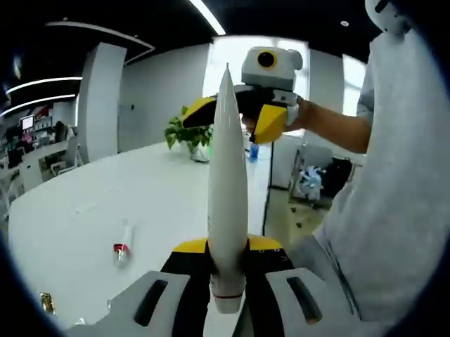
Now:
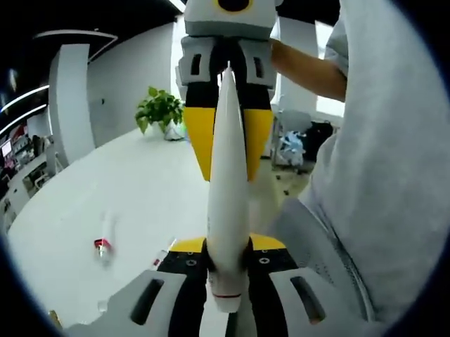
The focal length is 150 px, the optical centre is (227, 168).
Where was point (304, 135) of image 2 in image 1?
[324, 170]
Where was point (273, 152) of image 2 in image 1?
[291, 183]
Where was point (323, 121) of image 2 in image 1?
[343, 157]
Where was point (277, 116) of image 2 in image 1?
[300, 149]
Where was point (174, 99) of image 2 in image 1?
hidden
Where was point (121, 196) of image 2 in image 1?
[144, 206]
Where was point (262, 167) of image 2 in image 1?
[279, 197]
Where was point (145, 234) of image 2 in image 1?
[165, 247]
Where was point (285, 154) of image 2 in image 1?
[303, 188]
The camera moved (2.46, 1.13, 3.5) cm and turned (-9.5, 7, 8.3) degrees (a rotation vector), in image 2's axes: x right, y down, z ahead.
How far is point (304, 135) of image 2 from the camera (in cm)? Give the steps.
In image 1: (324, 170)
Lens distortion: too large to triangulate
Depth: about 140.4 cm
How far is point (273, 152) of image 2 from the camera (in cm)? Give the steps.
In image 1: (291, 183)
Lens distortion: small
Corrected for the turn = (291, 183) rotated by (9.5, -7, -8.3) degrees = (270, 150)
Shift in x = 270 - 273 = -3 px, too small to triangulate
Depth: about 215.9 cm
